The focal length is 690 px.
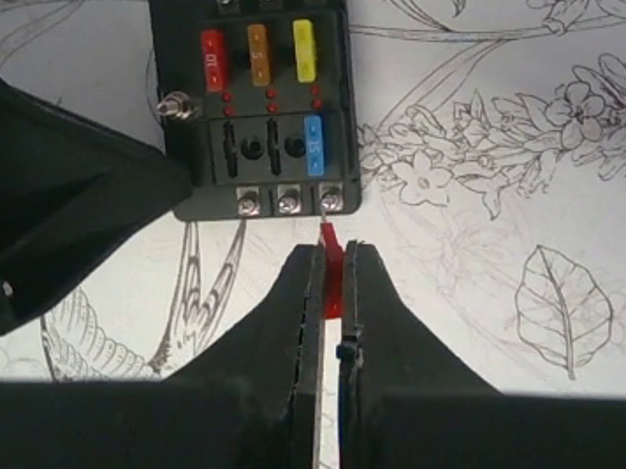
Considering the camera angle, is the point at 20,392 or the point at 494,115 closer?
the point at 20,392

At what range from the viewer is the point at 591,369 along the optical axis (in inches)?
9.78

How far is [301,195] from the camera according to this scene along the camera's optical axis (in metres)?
0.245

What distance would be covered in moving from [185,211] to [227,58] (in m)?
0.060

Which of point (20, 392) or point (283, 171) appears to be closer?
point (20, 392)

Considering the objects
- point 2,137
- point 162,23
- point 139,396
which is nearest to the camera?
point 139,396

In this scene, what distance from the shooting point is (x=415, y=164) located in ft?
0.796

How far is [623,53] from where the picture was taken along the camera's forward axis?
220mm

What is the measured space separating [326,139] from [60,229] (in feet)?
0.294

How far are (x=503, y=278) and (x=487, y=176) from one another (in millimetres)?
37

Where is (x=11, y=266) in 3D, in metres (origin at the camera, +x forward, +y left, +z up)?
(0.199, 0.085, -0.009)

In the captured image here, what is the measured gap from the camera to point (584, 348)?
0.247m

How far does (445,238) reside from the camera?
9.73 inches

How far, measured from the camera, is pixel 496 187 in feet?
0.784

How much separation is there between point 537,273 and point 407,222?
0.162 ft

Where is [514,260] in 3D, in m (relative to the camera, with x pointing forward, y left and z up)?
(0.244, -0.072, -0.009)

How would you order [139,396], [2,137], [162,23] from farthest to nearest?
[162,23] → [2,137] → [139,396]

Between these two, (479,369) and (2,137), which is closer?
(2,137)

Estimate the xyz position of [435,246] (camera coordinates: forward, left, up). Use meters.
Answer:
(0.249, -0.044, -0.004)

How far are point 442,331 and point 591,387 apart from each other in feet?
0.187

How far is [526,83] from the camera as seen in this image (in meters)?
0.228

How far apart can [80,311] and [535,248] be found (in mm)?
179

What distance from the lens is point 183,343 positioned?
0.278 meters
